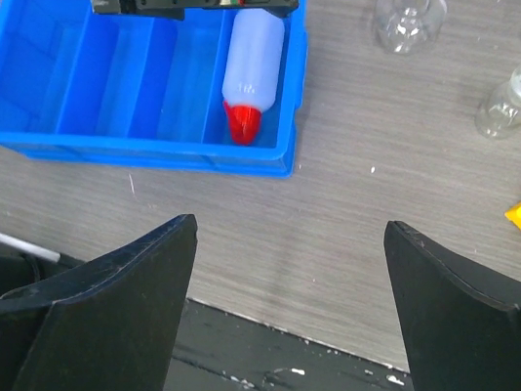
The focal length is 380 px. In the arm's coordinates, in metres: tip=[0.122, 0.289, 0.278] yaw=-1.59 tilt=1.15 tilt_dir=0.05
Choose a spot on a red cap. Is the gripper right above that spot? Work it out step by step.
Red cap: at (243, 117)
Going straight down, the gripper lands at: (330, 271)
Offset right in the image ≈ -0.084 m
Offset up in the image ≈ 0.153 m
Image right, in the arm's axes = (cos(yaw), sin(yaw)) = (cos(-1.59), sin(-1.59)) = (-0.019, -1.000)
Image up, in the arm's axes = (-sin(yaw), cos(yaw)) = (1.000, -0.019)
Move = offset right * image right + offset up * image up = -0.084 * (-0.019, -1.000) + 0.153 * (1.000, -0.019) = (0.155, 0.081) m
New position = tip + move = (0.122, 0.289) + (0.155, 0.081) = (0.277, 0.370) m
Distance to move = sqrt(0.155^2 + 0.081^2) = 0.175 m
Lined up (within 0.02 m)? 0.175 >= 0.02, so no
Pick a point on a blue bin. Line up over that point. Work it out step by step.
Blue bin: at (83, 86)
Going straight down, the gripper lands at: (330, 271)
Offset right in the image ≈ -0.278 m
Offset up in the image ≈ 0.205 m
Image right, in the arm's axes = (cos(yaw), sin(yaw)) = (cos(-1.59), sin(-1.59)) = (-0.019, -1.000)
Image up, in the arm's axes = (-sin(yaw), cos(yaw)) = (1.000, -0.019)
Move = offset right * image right + offset up * image up = -0.278 * (-0.019, -1.000) + 0.205 * (1.000, -0.019) = (0.210, 0.274) m
New position = tip + move = (0.122, 0.289) + (0.210, 0.274) = (0.332, 0.563) m
Distance to move = sqrt(0.210^2 + 0.274^2) = 0.345 m
Already lined up (within 0.02 m)? 0.345 >= 0.02, so no
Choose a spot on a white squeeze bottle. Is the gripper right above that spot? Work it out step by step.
White squeeze bottle: at (257, 44)
Going straight down, the gripper lands at: (330, 271)
Offset right in the image ≈ -0.069 m
Offset up in the image ≈ 0.233 m
Image right, in the arm's axes = (cos(yaw), sin(yaw)) = (cos(-1.59), sin(-1.59)) = (-0.019, -1.000)
Image up, in the arm's axes = (-sin(yaw), cos(yaw)) = (1.000, -0.019)
Move = offset right * image right + offset up * image up = -0.069 * (-0.019, -1.000) + 0.233 * (1.000, -0.019) = (0.234, 0.065) m
New position = tip + move = (0.122, 0.289) + (0.234, 0.065) = (0.356, 0.354) m
Distance to move = sqrt(0.234^2 + 0.065^2) = 0.243 m
Lined up (within 0.02 m)? 0.243 >= 0.02, so no
